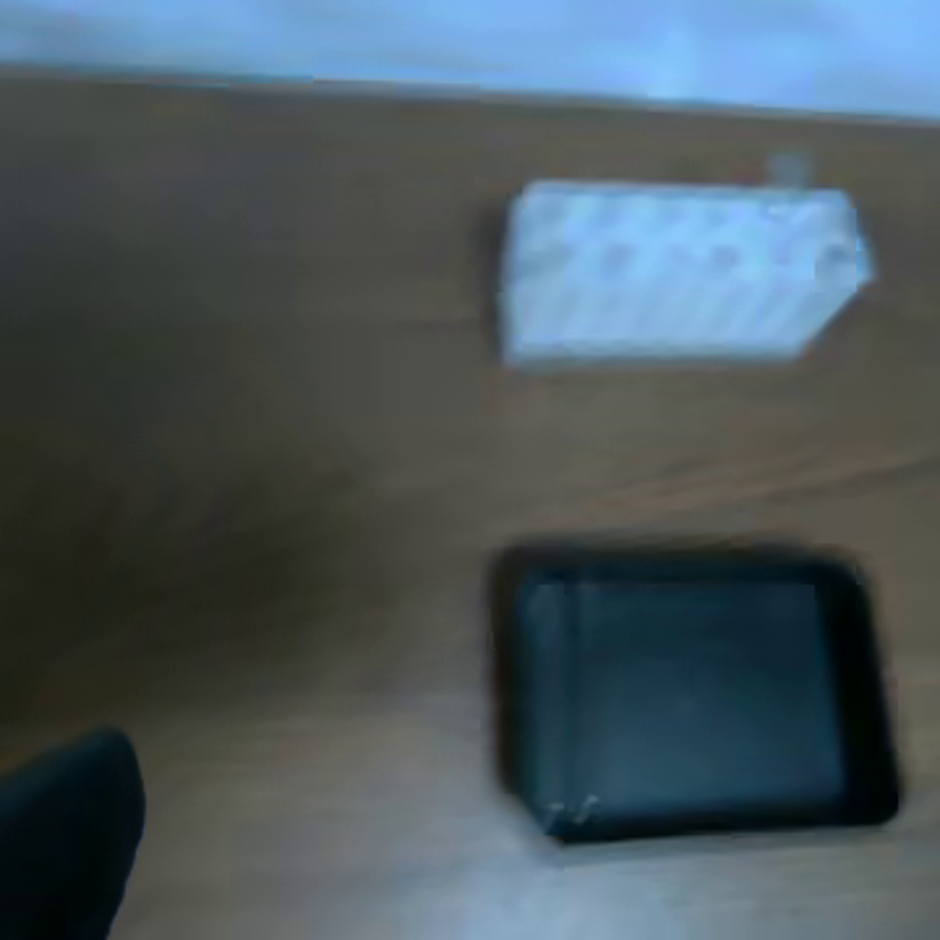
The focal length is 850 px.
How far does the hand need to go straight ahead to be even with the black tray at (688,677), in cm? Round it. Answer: approx. 28cm
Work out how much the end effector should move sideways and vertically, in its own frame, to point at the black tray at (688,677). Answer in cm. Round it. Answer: right by 6cm; down by 22cm
